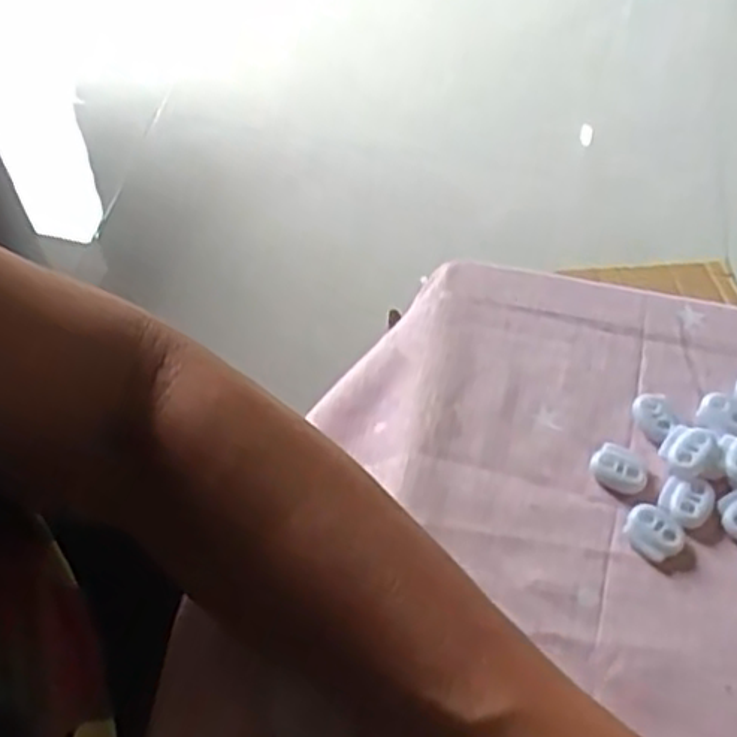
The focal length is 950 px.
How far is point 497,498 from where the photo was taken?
37.0 centimetres

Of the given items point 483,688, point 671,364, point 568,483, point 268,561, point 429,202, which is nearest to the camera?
point 483,688

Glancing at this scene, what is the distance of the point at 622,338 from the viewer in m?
0.42

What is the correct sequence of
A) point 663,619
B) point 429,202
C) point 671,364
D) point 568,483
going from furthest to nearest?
point 429,202 > point 671,364 > point 568,483 > point 663,619

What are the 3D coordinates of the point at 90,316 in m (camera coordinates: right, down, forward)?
(-0.087, -0.016, 0.296)

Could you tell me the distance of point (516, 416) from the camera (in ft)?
1.28

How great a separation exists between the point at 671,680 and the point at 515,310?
17.0cm

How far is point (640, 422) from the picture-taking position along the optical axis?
1.281 feet

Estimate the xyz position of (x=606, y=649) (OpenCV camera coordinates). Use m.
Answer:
(0.083, 0.098, 0.334)

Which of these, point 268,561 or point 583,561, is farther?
point 583,561

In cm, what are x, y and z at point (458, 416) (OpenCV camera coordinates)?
(3.7, 2.0, 39.0)

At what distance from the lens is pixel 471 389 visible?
0.40 meters

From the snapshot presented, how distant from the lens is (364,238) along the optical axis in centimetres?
200.8

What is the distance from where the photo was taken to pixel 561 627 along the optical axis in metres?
0.34

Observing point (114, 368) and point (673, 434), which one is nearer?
point (114, 368)

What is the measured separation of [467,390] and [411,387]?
2.4 cm

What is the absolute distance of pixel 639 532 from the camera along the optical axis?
1.180ft

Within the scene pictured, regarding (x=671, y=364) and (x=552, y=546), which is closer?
(x=552, y=546)

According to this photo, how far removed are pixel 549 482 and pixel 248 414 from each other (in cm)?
13.4

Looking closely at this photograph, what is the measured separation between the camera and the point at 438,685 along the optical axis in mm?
264

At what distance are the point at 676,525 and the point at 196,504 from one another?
7.24 inches

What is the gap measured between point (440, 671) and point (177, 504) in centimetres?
9.4

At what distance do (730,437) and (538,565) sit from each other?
97mm
